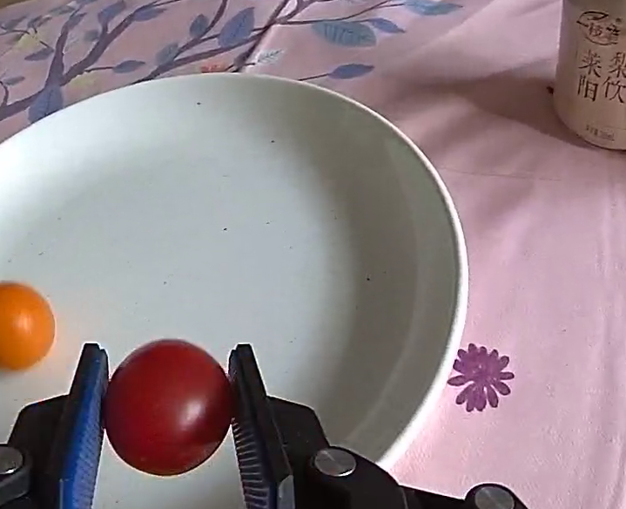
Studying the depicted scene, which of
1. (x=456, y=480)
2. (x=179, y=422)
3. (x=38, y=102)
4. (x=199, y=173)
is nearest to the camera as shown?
(x=179, y=422)

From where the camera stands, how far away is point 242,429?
100 millimetres

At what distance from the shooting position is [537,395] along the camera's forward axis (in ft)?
0.593

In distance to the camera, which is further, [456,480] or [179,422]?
[456,480]

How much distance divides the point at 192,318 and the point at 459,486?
4.79 inches

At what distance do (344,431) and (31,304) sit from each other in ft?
0.407

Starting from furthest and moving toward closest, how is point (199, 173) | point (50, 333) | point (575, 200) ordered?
point (199, 173), point (575, 200), point (50, 333)

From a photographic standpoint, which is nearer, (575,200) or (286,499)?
(286,499)

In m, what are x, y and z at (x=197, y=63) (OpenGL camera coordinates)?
(-0.076, 0.133, -0.350)

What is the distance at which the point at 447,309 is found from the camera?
0.172 metres

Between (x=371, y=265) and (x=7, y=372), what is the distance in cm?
15.8

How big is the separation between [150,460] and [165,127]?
0.702 ft

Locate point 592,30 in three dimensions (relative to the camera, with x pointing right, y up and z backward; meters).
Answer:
(0.142, 0.101, -0.219)

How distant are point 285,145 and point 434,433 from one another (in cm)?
15.5

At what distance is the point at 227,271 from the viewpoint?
224 millimetres

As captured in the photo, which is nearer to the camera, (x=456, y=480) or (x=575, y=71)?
(x=456, y=480)

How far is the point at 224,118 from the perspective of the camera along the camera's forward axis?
275mm

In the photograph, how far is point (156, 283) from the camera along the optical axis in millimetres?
224

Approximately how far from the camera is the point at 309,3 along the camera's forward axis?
1.246 ft

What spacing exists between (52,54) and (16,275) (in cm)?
25.5

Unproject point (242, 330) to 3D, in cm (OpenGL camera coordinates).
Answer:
(-2.7, -2.9, -20.6)

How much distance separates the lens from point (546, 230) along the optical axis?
228 mm

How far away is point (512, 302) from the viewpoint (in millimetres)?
207
